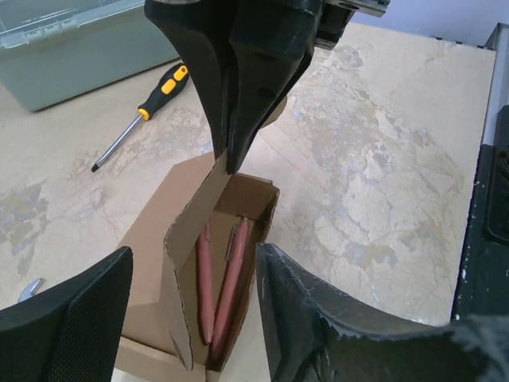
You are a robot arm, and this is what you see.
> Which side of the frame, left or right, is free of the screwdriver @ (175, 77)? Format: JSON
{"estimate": "right"}
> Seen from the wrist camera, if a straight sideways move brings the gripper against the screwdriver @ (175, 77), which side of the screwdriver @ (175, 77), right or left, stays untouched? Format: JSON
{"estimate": "left"}
